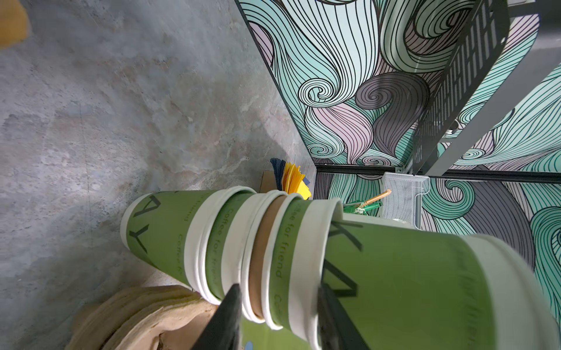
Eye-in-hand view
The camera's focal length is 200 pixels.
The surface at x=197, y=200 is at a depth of 0.156m.
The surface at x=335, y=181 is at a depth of 0.970m.
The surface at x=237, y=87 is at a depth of 0.338m.
